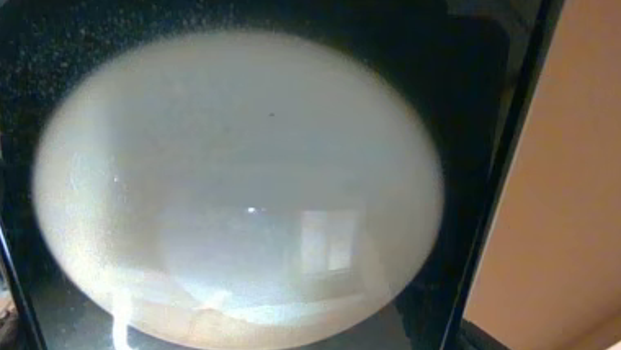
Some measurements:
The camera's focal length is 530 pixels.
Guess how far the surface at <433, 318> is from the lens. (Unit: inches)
3.5 in.
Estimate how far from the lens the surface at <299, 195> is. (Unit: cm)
7.4 cm.
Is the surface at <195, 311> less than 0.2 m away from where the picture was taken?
Yes.
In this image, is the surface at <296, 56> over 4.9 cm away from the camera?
Yes.
